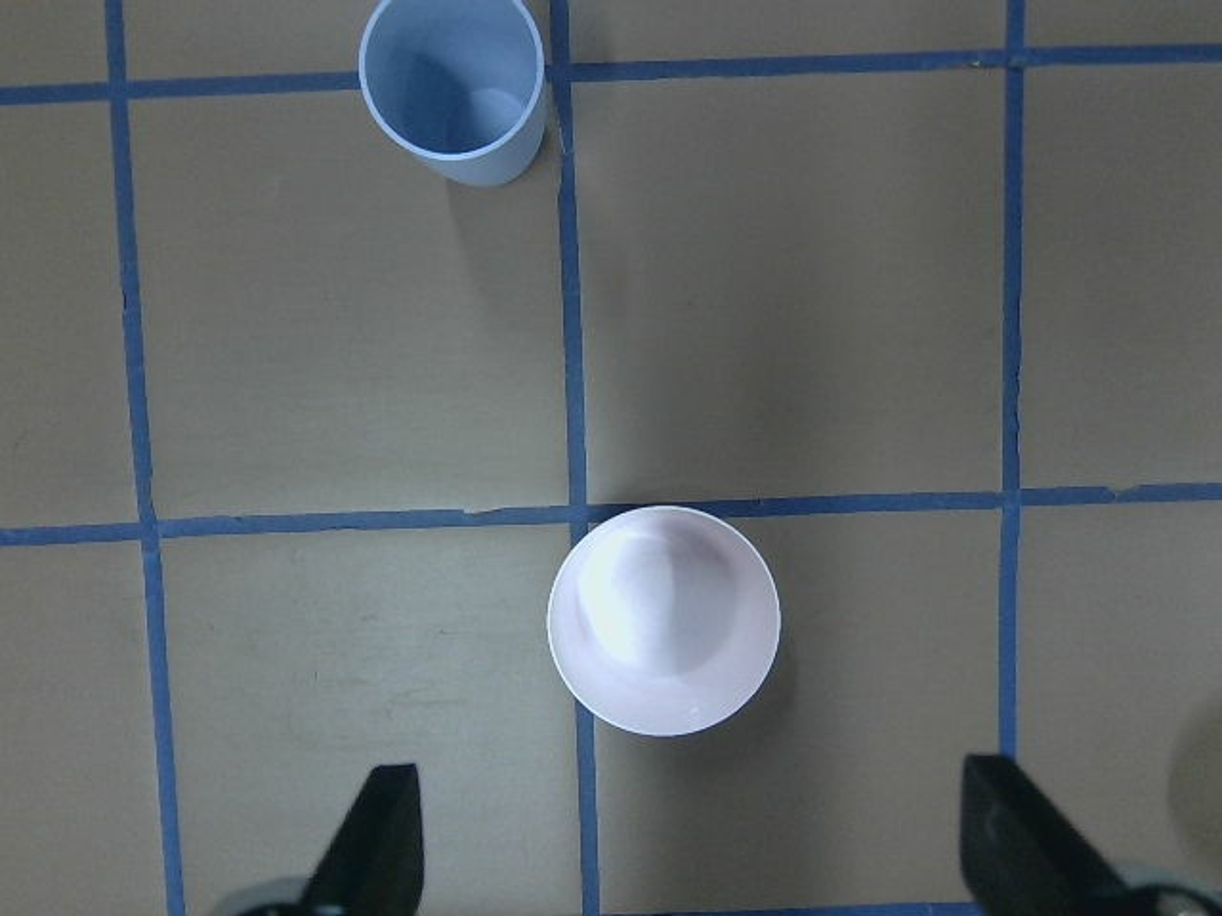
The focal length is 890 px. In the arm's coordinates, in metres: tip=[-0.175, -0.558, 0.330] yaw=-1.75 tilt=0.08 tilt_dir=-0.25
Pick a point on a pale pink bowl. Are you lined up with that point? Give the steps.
Pale pink bowl: pixel (661, 619)
Where the gripper would land: (640, 548)
Error right in the image: about 0.010 m
Error up in the image: about -0.040 m
Image right, in the arm's axes = (cos(yaw), sin(yaw)) = (cos(-1.75), sin(-1.75)) = (-0.178, -0.984)
Image up, in the arm's axes = (-sin(yaw), cos(yaw)) = (0.984, -0.178)
Move = error right * image right + error up * image up = 0.010 * (-0.178, -0.984) + (-0.040) * (0.984, -0.178) = (-0.041, -0.003) m
Target = tip + move = (-0.175, -0.558) + (-0.041, -0.003) = (-0.216, -0.561) m
Distance to move = sqrt((-0.041)^2 + (-0.003)^2) = 0.041 m
Lined up (within 0.02 m)? 0.041 >= 0.02, so no
